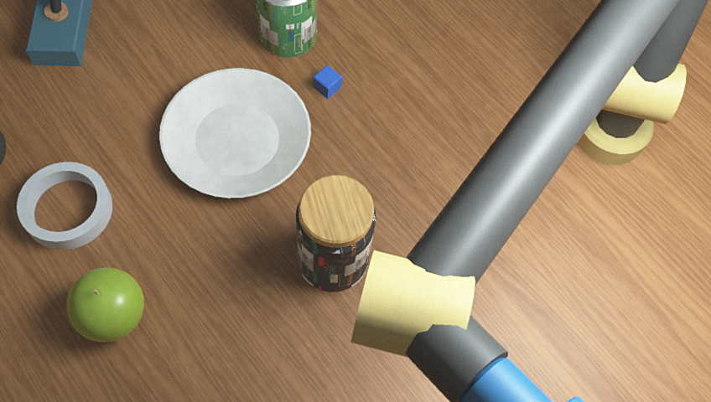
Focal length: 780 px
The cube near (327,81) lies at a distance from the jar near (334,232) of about 27.6 cm.
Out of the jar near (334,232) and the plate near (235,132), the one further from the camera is the plate.
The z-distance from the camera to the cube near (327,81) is 95.7 cm.
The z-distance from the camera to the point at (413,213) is 91.4 cm.
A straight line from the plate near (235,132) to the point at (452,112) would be 27.0 cm long.
